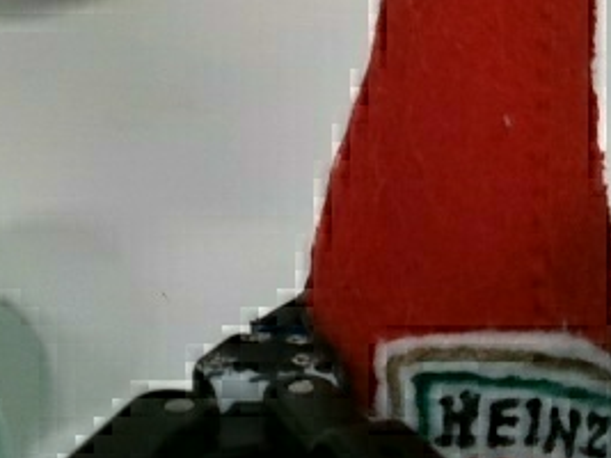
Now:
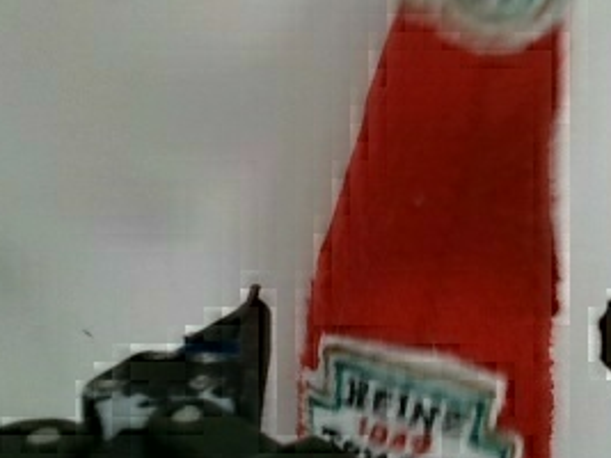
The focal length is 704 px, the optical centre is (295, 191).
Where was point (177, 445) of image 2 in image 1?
on the gripper
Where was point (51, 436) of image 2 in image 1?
on the gripper
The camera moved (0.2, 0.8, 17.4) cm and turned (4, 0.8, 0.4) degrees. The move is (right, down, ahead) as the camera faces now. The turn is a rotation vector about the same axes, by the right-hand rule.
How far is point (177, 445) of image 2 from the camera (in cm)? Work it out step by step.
Match in image 1: it moves with the camera, so can't triangulate
Depth by eye ≈ 9.3 cm
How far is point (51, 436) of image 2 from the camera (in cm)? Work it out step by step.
Match in image 1: it moves with the camera, so can't triangulate
Depth by eye ≈ 9.3 cm
